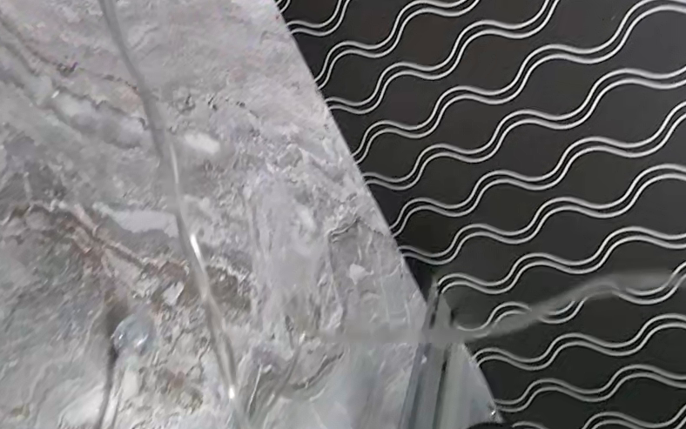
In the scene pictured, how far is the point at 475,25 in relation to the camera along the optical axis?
20.34 inches

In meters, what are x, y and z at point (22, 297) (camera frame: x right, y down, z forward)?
(-0.121, 0.029, 0.211)

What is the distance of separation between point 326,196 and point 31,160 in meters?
0.265

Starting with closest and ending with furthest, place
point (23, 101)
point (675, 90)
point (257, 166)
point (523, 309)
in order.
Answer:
point (23, 101) < point (257, 166) < point (675, 90) < point (523, 309)

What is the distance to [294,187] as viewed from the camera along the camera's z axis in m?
0.425

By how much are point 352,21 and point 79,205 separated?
36.7 centimetres

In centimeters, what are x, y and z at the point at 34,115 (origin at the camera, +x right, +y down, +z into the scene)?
(-13.4, -4.0, 23.5)

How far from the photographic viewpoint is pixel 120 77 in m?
0.291

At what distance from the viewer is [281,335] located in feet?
1.171

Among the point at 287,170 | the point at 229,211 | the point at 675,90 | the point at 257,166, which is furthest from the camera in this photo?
the point at 675,90

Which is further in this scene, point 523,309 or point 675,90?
point 523,309

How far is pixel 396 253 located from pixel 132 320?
32.9cm

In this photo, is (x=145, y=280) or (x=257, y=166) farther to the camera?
(x=257, y=166)

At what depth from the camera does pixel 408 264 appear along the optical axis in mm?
624

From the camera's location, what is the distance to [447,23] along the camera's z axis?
0.522 metres

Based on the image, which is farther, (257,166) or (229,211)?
(257,166)

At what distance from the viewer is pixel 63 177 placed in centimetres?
24.1

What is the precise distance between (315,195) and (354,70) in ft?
0.551

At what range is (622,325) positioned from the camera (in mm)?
585

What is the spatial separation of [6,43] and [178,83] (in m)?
0.115

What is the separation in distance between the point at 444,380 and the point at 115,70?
0.395m

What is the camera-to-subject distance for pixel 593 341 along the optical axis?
1.968 ft

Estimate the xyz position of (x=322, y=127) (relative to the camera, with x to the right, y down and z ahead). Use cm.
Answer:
(-2.0, -7.2, 50.0)
